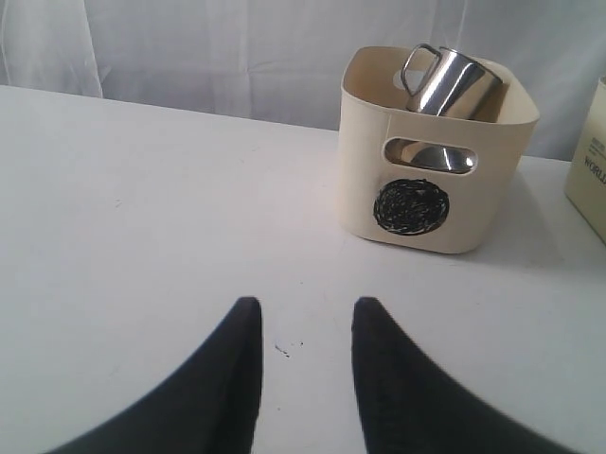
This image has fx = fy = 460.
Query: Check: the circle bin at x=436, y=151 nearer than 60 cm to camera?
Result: Yep
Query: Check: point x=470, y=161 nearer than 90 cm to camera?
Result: Yep
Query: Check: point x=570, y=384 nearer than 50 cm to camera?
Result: Yep
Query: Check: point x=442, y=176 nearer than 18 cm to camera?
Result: Nope
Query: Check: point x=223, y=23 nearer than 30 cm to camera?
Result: Nope
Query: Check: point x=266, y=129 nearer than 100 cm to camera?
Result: Yep
